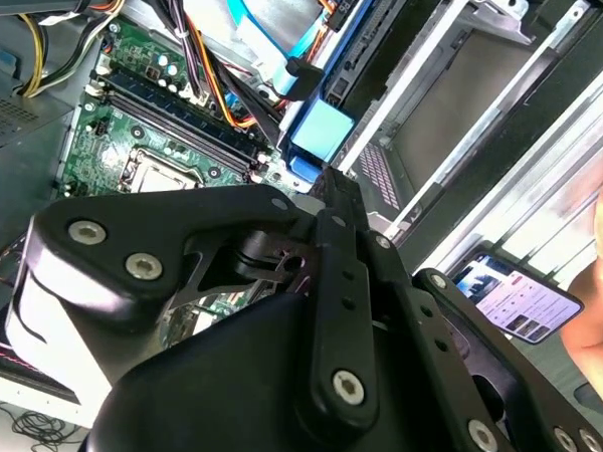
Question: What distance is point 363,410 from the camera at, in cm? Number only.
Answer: 6.2

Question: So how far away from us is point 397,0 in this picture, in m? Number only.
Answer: 0.173

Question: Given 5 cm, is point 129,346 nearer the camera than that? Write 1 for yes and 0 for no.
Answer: 0

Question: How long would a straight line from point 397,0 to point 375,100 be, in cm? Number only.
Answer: 4.5

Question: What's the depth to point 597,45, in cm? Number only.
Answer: 16.0

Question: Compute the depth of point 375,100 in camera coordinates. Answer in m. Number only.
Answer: 0.198

